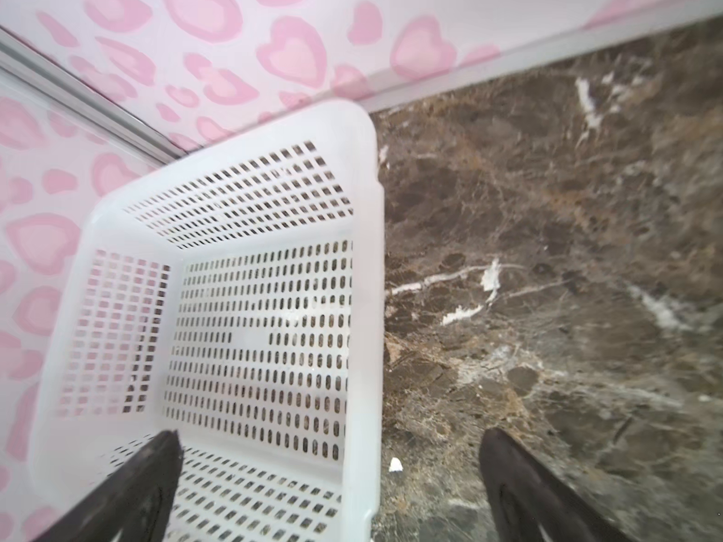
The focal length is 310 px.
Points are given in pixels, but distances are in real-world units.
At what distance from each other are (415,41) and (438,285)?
204 millimetres

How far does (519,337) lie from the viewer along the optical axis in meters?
0.21

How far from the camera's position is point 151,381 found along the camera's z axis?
34.9 cm

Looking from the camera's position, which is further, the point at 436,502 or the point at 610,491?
the point at 436,502

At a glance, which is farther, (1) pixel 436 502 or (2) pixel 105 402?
(2) pixel 105 402

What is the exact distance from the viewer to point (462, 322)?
0.758 ft

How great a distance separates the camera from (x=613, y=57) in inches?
9.14

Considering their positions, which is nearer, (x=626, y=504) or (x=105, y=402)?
(x=626, y=504)

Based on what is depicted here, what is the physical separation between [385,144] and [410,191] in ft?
0.19

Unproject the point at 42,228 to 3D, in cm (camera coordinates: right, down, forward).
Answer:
(-40.1, -5.0, 34.7)

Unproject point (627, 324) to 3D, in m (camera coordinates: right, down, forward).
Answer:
(0.150, 0.029, 0.195)

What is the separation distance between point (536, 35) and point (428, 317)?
0.756 feet

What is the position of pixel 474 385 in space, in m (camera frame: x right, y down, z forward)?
(0.075, 0.073, 0.219)

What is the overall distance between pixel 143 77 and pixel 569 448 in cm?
51.3

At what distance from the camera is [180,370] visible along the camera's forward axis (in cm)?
34.2

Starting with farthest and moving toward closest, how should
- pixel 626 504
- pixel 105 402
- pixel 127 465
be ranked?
pixel 105 402 > pixel 626 504 > pixel 127 465

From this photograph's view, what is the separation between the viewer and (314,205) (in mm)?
266

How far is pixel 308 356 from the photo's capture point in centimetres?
27.4

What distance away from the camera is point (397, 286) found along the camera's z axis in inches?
10.14

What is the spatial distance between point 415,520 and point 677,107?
0.29 metres

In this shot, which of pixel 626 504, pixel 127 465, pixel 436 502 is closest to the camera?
pixel 127 465

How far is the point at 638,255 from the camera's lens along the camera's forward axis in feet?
0.66

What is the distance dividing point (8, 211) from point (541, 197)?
0.55 meters
